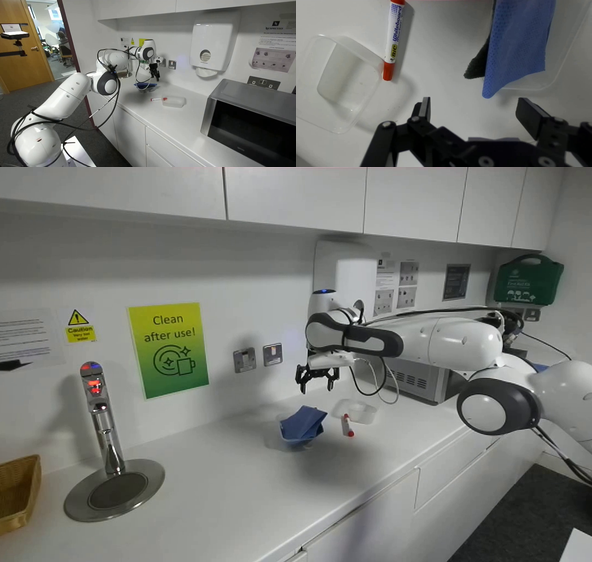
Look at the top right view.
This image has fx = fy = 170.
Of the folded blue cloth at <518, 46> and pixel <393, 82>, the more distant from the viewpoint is pixel <393, 82>.
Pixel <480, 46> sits 28 cm from the camera.
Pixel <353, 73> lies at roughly 31 cm from the camera.
